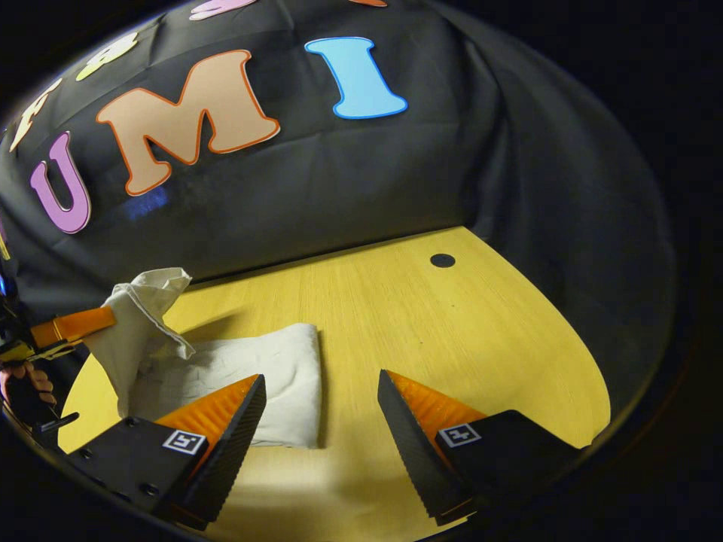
The distance between the lens and pixel <386, 435> is 21.8 cm.
The direct distance between pixel <386, 435> and the table seen at <451, 331> works out to 19.6 cm.
Measured from the camera, pixel <174, 235> is 43.6 cm away.
Pixel <172, 389> appears at a camera distance of 25.3 cm.
From the viewpoint of this photo, the table seen at <451, 331> is 34.4 cm away.
The depth at pixel <209, 299> is 48.3 cm.
From the viewpoint of this photo, pixel <483, 196> is 56.1 cm away.
From where the picture was taken, pixel <420, 130> is about 43.9 cm away.
